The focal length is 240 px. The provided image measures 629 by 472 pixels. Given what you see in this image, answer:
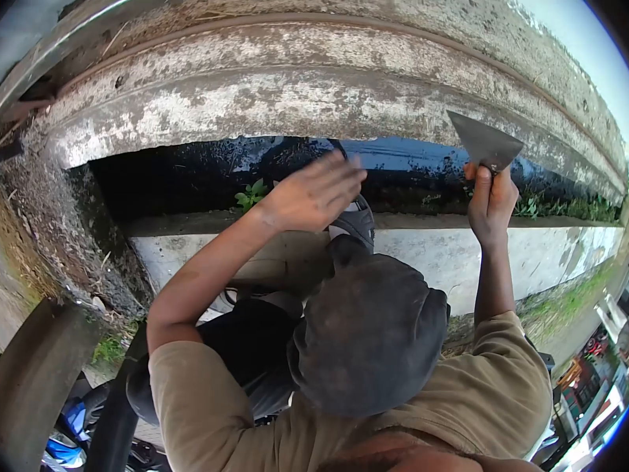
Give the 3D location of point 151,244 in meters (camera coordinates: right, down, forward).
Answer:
(-0.448, 0.023, 0.556)

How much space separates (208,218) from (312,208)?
1.449 feet

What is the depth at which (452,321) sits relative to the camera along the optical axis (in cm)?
80.4

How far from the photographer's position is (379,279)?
0.632ft

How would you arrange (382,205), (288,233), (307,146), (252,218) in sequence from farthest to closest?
(307,146)
(382,205)
(288,233)
(252,218)

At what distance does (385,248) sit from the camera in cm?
61.3

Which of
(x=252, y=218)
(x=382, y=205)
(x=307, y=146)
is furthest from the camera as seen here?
(x=307, y=146)

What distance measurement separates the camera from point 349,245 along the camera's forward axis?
45.9 cm

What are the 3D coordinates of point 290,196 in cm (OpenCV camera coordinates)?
(-3.2, -5.1, 31.3)

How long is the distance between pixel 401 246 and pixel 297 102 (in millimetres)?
473

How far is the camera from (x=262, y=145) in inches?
33.40

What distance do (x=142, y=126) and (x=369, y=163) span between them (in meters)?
0.819

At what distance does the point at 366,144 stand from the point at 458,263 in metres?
0.556

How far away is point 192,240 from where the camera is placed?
1.891 feet

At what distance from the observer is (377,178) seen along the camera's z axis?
931 millimetres

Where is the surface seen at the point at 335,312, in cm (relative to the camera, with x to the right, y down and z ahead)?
(1.6, 5.6, 17.2)

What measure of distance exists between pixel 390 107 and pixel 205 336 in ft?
2.129

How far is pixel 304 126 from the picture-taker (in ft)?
0.928

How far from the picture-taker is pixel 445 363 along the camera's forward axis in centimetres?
23.1

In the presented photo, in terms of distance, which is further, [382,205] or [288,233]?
[382,205]

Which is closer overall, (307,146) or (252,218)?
(252,218)

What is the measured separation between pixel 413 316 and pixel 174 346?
0.871 feet
